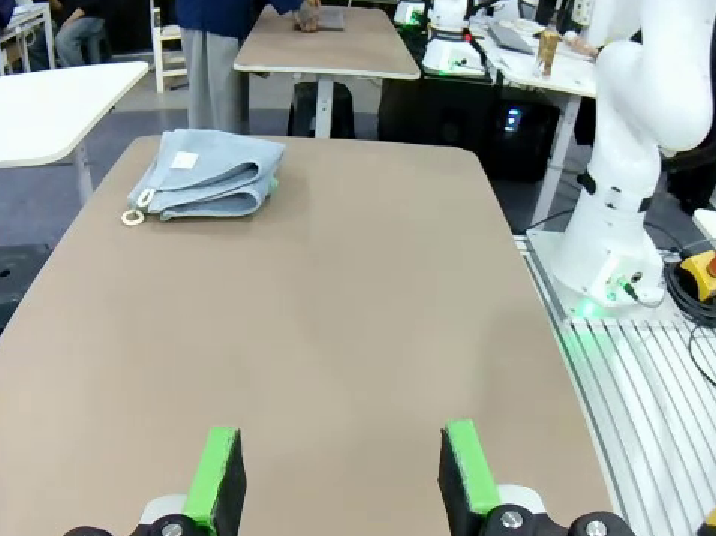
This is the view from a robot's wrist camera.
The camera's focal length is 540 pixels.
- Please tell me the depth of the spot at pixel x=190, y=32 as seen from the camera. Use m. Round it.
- The camera's distance to the spot at pixel x=190, y=32 comes out to 1.7 m.
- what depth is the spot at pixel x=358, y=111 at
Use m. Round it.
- The camera sees the spot at pixel x=358, y=111 at a depth of 3.1 m.
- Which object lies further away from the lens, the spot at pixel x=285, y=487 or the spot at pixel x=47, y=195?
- From the camera's viewpoint, the farther of the spot at pixel x=285, y=487 and the spot at pixel x=47, y=195 is the spot at pixel x=47, y=195.
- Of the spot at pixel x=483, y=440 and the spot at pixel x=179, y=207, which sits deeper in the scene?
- Measured from the camera, the farther of the spot at pixel x=483, y=440 and the spot at pixel x=179, y=207 is the spot at pixel x=179, y=207.
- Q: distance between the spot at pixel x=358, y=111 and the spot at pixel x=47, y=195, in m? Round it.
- Straight-line distance, the spot at pixel x=358, y=111 to the spot at pixel x=47, y=195: 1.8 m.
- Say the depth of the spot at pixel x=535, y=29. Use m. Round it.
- From the lens, the spot at pixel x=535, y=29 is about 2.7 m away.
